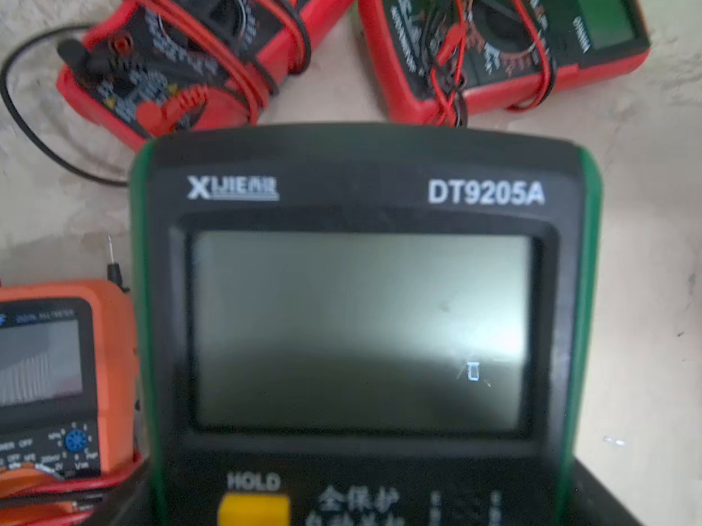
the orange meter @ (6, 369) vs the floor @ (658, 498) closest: The orange meter.
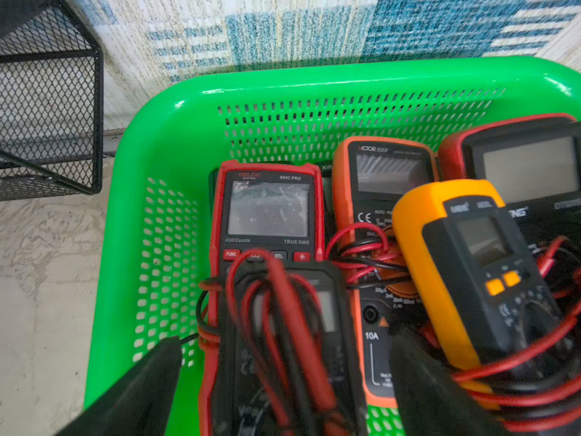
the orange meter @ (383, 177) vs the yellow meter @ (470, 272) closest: The yellow meter.
